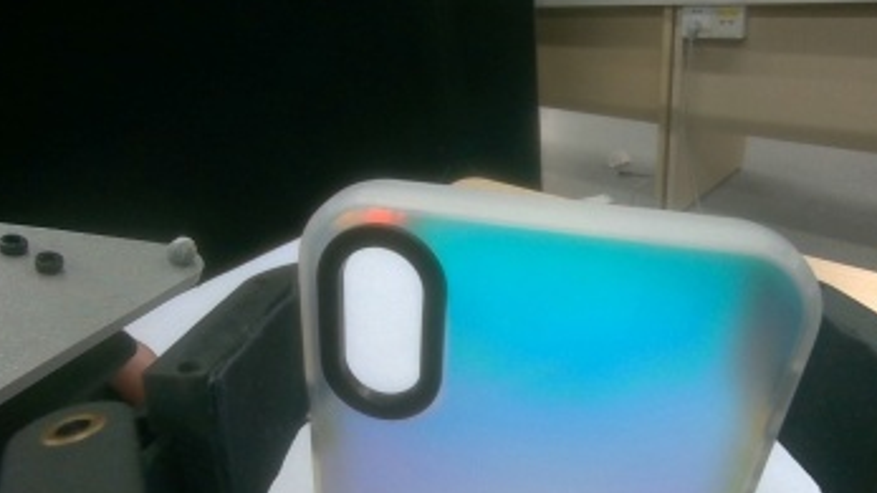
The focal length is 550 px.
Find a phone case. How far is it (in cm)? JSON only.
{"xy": [569, 441], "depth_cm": 8.2}
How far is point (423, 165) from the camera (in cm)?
159.6
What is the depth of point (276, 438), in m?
0.082
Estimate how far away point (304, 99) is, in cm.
123.7
